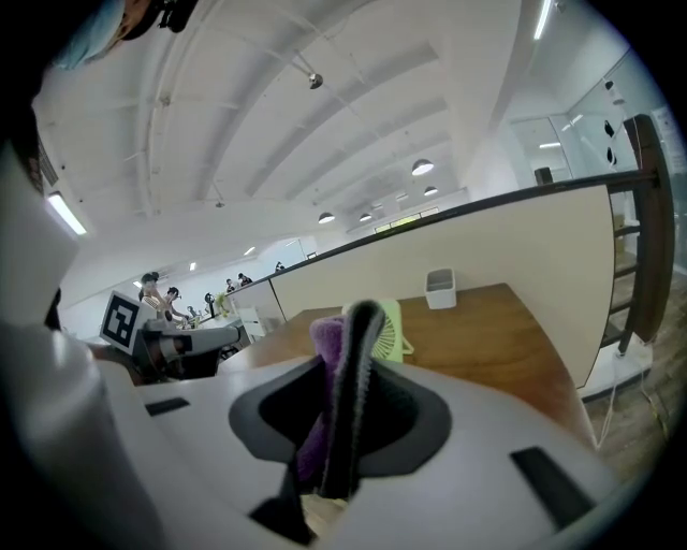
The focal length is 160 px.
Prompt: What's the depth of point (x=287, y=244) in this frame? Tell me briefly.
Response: The camera is separated from point (x=287, y=244) by 5744 millimetres.

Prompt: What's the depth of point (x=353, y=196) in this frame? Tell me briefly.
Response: The camera is separated from point (x=353, y=196) by 5563 millimetres.

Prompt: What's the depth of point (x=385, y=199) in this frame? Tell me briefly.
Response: The camera is separated from point (x=385, y=199) by 5695 millimetres.

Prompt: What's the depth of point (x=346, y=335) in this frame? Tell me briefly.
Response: The camera is separated from point (x=346, y=335) by 90 millimetres.

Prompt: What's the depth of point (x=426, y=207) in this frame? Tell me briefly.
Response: The camera is separated from point (x=426, y=207) by 5063 millimetres.

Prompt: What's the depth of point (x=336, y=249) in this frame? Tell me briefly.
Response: The camera is separated from point (x=336, y=249) by 745 millimetres.

